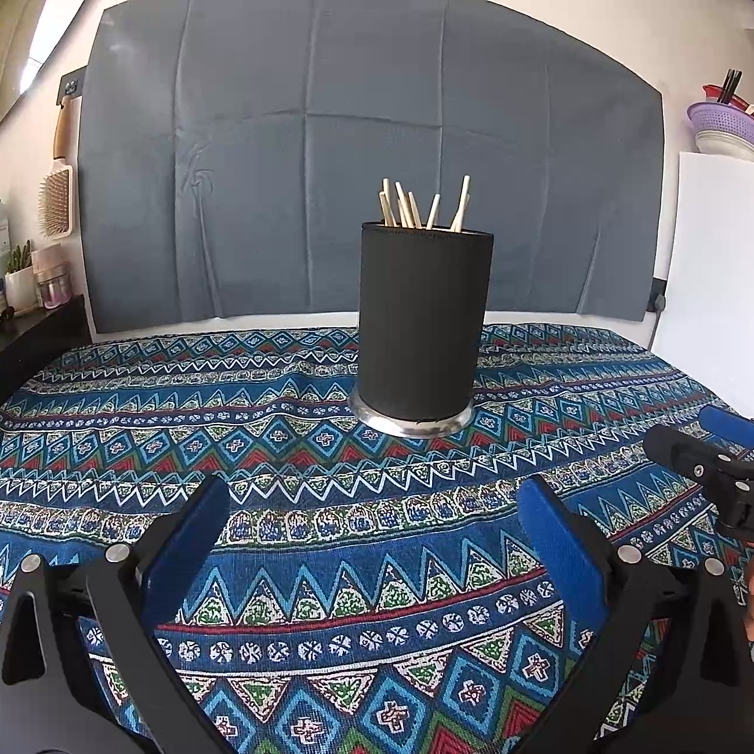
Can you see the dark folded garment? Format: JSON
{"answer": false}
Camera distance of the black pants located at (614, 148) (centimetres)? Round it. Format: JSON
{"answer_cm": null}
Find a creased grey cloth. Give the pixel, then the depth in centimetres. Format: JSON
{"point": [362, 145], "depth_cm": 44}
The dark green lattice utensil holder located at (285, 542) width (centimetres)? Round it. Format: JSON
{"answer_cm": null}
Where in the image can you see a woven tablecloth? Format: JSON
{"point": [315, 522]}
